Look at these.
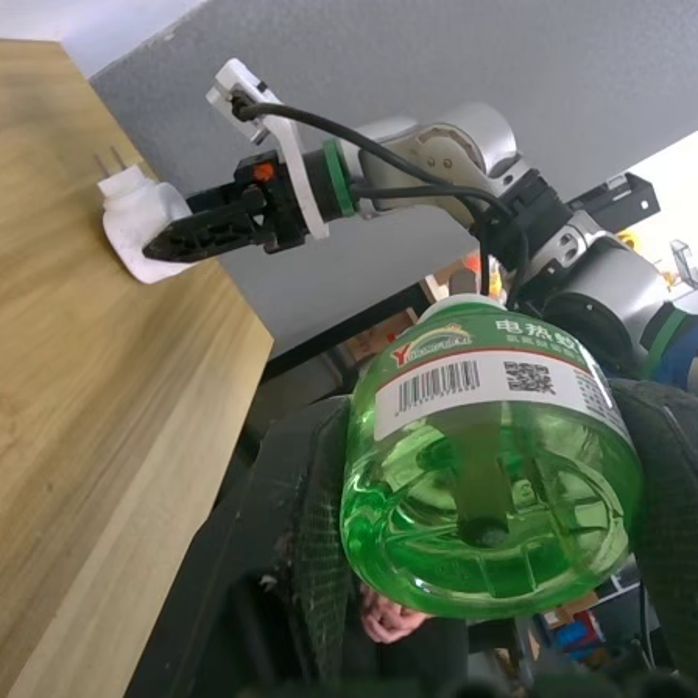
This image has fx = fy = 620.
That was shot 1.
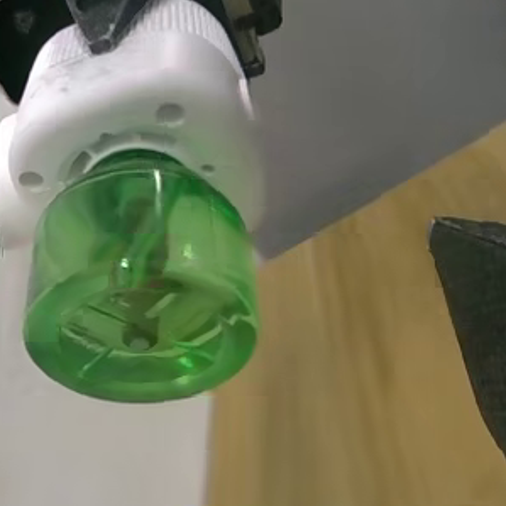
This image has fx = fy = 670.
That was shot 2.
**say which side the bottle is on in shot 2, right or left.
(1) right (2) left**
2

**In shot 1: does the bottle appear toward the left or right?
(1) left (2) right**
2

